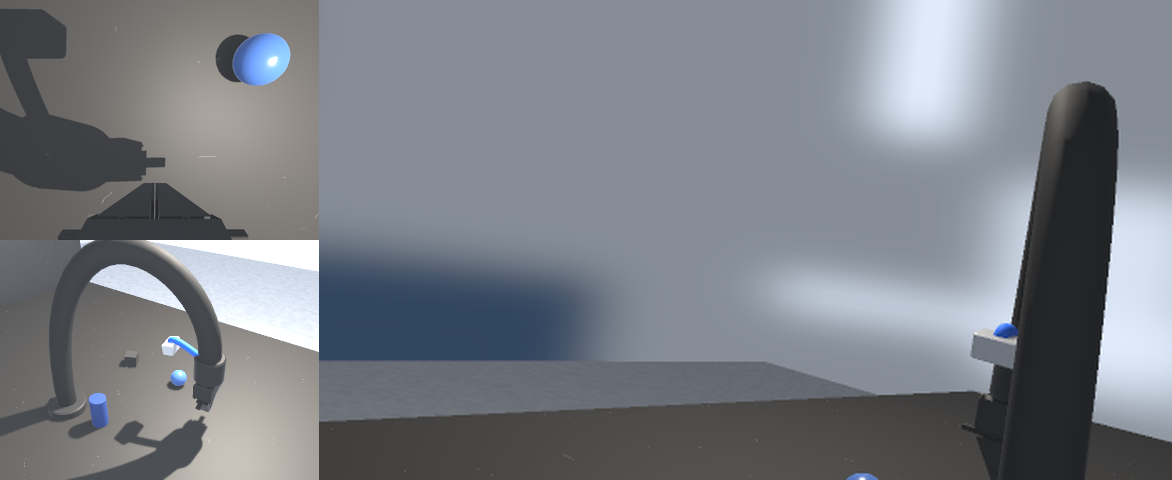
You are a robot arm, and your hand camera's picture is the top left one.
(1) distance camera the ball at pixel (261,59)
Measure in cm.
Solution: 12.5 cm
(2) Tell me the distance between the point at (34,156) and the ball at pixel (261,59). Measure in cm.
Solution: 22.4 cm
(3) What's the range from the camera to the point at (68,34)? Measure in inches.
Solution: 5.8 in
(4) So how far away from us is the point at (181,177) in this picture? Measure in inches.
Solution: 7.2 in
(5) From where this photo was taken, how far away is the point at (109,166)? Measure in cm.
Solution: 17.4 cm
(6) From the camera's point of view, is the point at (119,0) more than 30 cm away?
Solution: no
